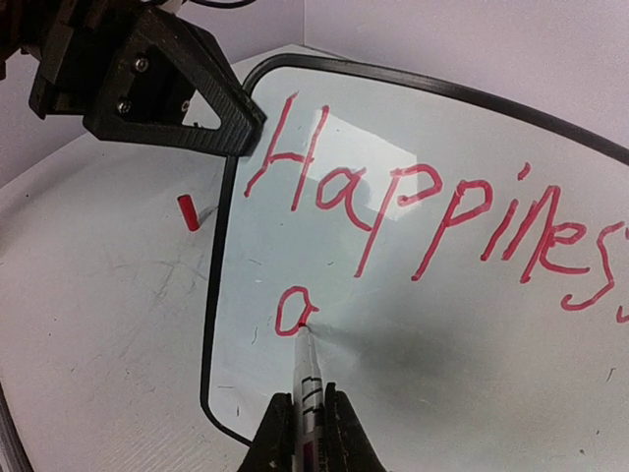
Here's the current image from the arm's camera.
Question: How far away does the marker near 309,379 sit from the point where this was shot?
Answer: Maybe 9.8 centimeters.

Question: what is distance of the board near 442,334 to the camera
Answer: Around 12.1 centimeters.

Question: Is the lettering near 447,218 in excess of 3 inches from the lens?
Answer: Yes

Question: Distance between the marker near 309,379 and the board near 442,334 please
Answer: About 5.8 centimeters, straight-line.

